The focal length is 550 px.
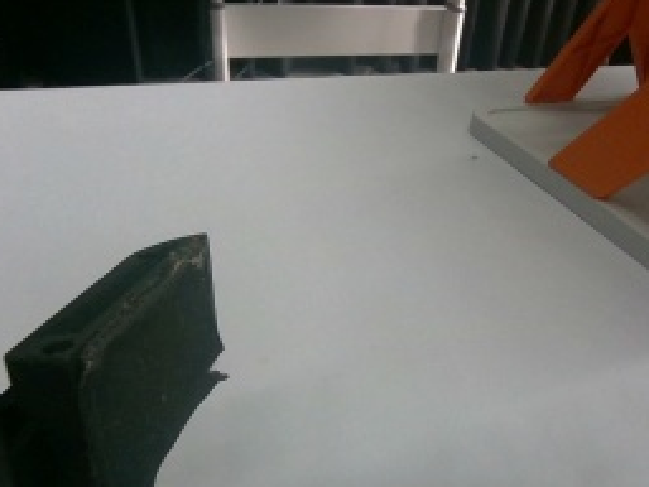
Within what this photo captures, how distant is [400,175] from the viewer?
0.907 feet

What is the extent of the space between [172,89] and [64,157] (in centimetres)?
10.5

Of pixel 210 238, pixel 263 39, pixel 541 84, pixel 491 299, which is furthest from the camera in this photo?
pixel 263 39

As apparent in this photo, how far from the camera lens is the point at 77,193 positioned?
25.0cm

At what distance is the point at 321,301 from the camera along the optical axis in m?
0.195

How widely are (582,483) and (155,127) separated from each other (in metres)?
0.267

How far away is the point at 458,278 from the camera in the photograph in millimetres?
208

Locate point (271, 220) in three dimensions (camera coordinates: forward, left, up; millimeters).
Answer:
(238, 22, 10)

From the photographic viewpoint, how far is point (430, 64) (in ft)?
6.285

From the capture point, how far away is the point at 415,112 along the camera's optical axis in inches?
13.82

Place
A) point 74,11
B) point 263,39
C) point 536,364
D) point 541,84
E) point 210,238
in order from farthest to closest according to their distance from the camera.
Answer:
point 263,39 → point 74,11 → point 541,84 → point 210,238 → point 536,364

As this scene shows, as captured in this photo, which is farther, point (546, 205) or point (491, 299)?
point (546, 205)

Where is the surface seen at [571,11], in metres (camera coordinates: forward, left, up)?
(2.216, -1.057, 0.995)

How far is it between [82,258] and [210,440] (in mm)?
98

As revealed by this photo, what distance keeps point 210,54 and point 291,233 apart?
4.907 ft

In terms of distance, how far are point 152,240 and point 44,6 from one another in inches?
57.55

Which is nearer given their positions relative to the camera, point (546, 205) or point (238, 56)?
point (546, 205)

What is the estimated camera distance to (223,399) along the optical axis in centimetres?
16.0

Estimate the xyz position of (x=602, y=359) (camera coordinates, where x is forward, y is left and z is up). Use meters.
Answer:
(0.173, -0.093, -0.039)

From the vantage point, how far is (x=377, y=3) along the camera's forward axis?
6.148 ft

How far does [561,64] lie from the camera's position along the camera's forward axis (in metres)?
0.338

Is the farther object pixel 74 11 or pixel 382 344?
pixel 74 11

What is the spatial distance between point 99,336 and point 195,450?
8.7cm
